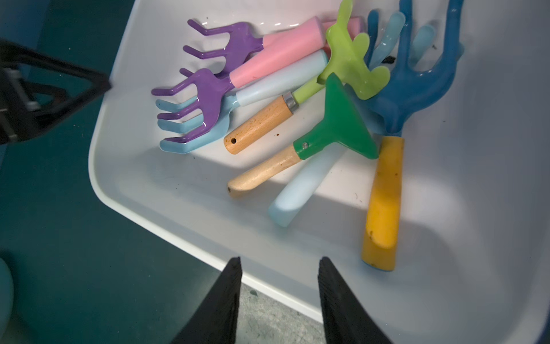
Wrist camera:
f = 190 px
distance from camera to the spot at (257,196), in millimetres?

It's about 216 millimetres away.

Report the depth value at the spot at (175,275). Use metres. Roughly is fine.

It's 0.24 metres away.

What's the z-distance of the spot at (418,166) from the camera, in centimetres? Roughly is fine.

17 centimetres from the camera.

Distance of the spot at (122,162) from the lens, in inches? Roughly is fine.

Close to 8 inches.

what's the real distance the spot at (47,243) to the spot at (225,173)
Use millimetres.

Estimated: 340 millimetres.

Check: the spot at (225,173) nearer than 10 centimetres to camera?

No

